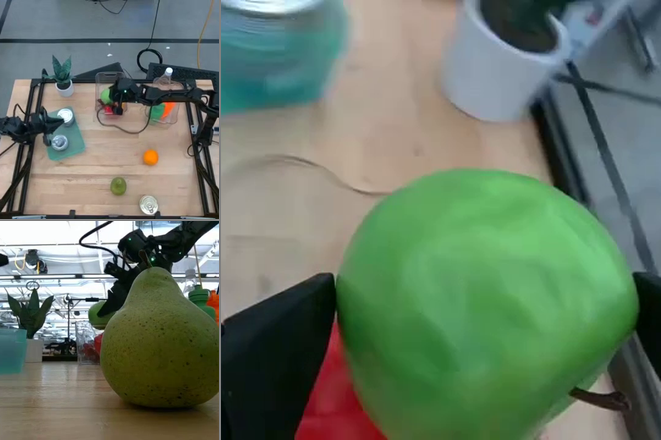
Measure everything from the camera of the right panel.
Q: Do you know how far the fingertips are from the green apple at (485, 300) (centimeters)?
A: 3.3 centimeters
